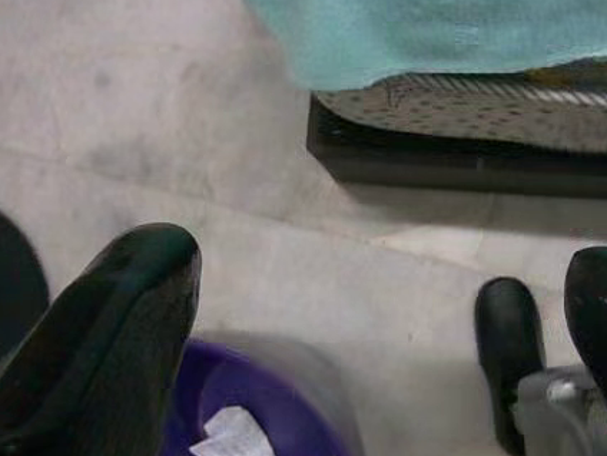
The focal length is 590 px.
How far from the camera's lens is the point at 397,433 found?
63.4 centimetres

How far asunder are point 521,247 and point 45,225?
1.839ft

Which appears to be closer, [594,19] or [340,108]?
[594,19]

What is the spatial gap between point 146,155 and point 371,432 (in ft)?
1.351

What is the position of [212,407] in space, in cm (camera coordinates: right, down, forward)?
(-9.8, 19.6, 64.1)

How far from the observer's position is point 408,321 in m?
0.644

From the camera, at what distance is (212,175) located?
69.0cm

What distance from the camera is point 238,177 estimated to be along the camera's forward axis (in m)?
0.682

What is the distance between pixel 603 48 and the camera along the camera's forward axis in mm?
232

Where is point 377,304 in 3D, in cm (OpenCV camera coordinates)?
(8.3, 8.7, 65.2)

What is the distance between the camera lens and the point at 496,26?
0.764 feet

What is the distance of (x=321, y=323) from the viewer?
65.9cm

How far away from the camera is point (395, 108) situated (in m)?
0.352

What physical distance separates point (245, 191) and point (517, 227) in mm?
308

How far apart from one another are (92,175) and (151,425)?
68.6 cm

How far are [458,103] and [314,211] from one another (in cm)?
35.5

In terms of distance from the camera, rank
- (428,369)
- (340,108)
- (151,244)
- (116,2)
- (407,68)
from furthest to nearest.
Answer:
(116,2) → (428,369) → (340,108) → (407,68) → (151,244)

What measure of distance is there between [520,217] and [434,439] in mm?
260

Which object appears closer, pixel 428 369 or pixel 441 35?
pixel 441 35

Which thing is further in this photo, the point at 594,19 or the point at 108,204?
the point at 108,204

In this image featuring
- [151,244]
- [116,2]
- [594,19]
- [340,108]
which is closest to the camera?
[151,244]

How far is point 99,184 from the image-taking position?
71.7 cm

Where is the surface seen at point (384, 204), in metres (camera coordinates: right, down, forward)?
(0.091, -0.026, 0.650)
